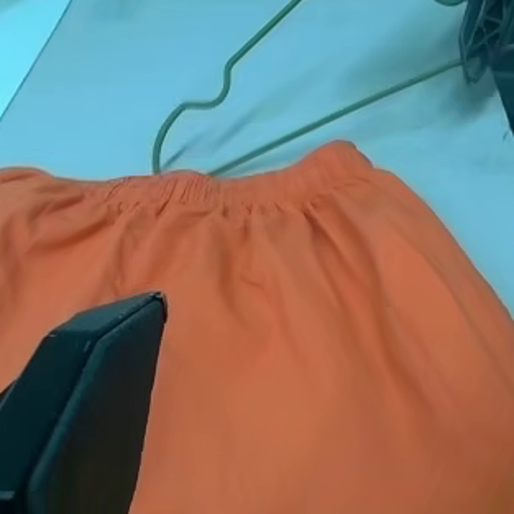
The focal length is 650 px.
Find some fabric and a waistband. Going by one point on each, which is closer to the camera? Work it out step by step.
Fabric: at (367, 465), depth ≈ 26.7 cm
Waistband: at (334, 165), depth ≈ 39.2 cm
Compare the depths: 26.7 < 39.2
Answer: fabric
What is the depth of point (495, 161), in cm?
40.5
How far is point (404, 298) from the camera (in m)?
0.31
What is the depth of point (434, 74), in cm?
47.9
